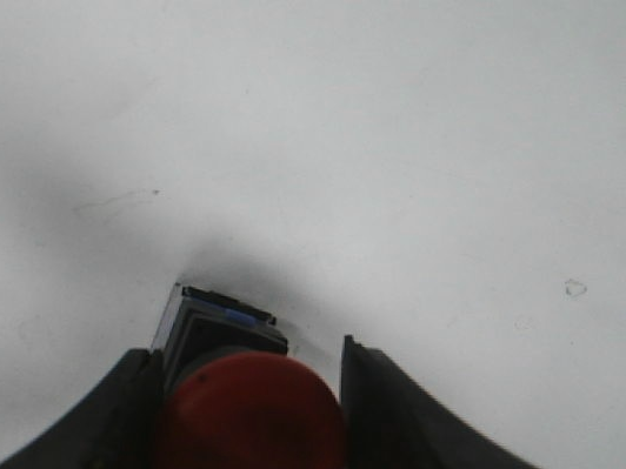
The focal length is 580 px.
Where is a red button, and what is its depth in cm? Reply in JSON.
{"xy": [251, 437], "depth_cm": 10.7}
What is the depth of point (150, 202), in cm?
17.2
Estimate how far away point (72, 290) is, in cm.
17.0
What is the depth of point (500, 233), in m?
0.20
